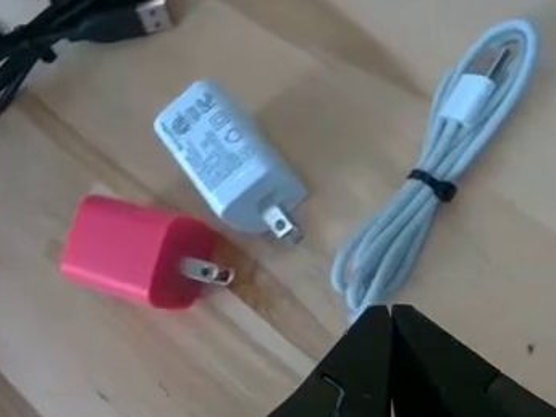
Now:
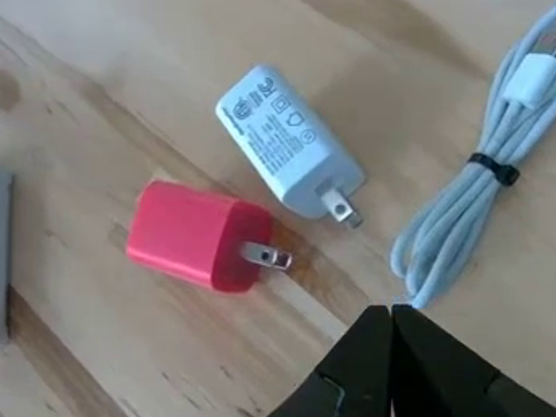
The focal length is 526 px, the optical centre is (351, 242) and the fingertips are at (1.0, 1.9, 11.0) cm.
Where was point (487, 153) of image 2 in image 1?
[425, 170]
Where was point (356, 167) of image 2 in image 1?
[297, 182]
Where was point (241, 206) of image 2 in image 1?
[182, 220]
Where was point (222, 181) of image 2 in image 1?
[162, 196]
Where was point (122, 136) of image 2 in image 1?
[60, 150]
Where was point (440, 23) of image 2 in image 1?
[384, 42]
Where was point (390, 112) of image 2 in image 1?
[332, 128]
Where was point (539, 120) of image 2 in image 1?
[475, 138]
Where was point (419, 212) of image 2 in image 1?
[360, 227]
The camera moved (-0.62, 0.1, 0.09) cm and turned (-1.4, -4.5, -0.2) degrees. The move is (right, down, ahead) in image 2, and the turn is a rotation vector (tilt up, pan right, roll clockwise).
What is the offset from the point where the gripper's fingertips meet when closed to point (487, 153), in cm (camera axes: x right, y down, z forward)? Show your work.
Match in image 1: (425, 170)
Lens distortion: small
With the camera's turn undone = (425, 170) rotated by (1.4, 4.5, 0.2) degrees = (468, 156)
Shift in x = 468 - 487 = -19 px
Pixels from centre = 468 - 351 = 117 px
Depth = (focal length * move right - pixels from centre * move ahead) / shift = (526 * (-0.62) - 117 * 0.09) / (-19) = (-326.12 - 10.53) / (-19) = -336.65 / (-19) = 17.7 cm
Right of the camera = (x - centre x) * depth / focal length = (487 - 351) * 17.7 / 526 = 4.6 cm
Down from the camera = (y - centre y) * depth / focal length = (153 - 242) * 17.7 / 526 = -3.0 cm
Offset = (right, down, depth) - fingertips = (4.6, -3.0, 17.7) - (1.0, 1.9, 11.0) = (3.6, -4.9, 6.7) cm
Between the fingers? no
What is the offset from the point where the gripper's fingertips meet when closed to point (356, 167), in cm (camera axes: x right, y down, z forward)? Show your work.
Match in image 1: (297, 182)
Lens distortion: small
With the camera's turn undone = (297, 182) rotated by (1.4, 4.5, 0.2) degrees = (339, 169)
Shift in x = 339 - 356 = -17 px
Pixels from centre = 339 - 351 = -12 px
Depth = (focal length * move right - pixels from centre * move ahead) / shift = (526 * (-0.62) - (-12) * 0.09) / (-17) = (-326.12 - (-1.08)) / (-17) = -325.04 / (-17) = 19.1 cm
Right of the camera = (x - centre x) * depth / focal length = (356 - 351) * 19.1 / 526 = 0.2 cm
Down from the camera = (y - centre y) * depth / focal length = (167 - 242) * 19.1 / 526 = -2.7 cm
Offset = (right, down, depth) - fingertips = (0.2, -2.7, 19.1) - (1.0, 1.9, 11.0) = (-0.8, -4.6, 8.1) cm
Between the fingers? no
